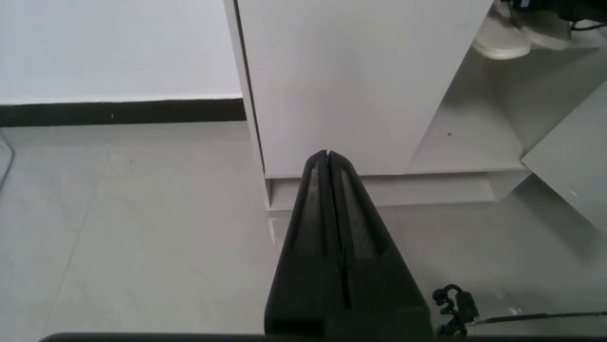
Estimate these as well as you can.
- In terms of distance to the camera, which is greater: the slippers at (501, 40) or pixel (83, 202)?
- Pixel (83, 202).
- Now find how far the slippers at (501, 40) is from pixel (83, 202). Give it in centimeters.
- 72.7 cm.
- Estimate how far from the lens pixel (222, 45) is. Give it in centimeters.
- 56.6 cm.
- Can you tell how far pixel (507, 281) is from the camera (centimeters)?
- 54.1 cm.
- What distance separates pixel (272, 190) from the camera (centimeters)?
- 60.9 cm.
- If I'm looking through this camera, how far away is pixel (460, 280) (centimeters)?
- 54.1 cm.
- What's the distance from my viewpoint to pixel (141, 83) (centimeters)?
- 62.5 cm.
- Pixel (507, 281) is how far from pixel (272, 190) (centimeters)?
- 45.7 cm.
